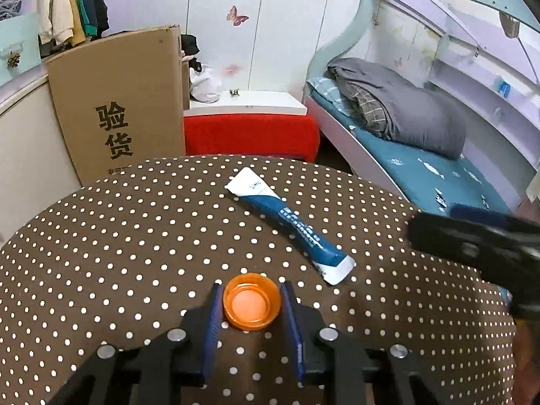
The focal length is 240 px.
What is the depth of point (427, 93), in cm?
93.1
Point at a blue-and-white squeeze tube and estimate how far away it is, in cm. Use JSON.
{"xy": [334, 265], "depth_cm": 13.9}
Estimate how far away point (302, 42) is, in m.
1.076
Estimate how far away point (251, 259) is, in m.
0.146
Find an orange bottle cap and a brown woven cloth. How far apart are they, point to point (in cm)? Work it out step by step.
Orange bottle cap: pixel (251, 297), depth ≈ 12.0 cm
Brown woven cloth: pixel (110, 264), depth ≈ 13.3 cm
Offset in the image plane ≈ 9.2 cm
Depth offset = 13.3 - 12.0 = 1.3 cm
Distance = √(offset in the image plane² + depth offset²) = √(9.2² + 1.3²) = 9.3 cm
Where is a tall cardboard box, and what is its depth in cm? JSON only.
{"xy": [117, 89], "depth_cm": 55.1}
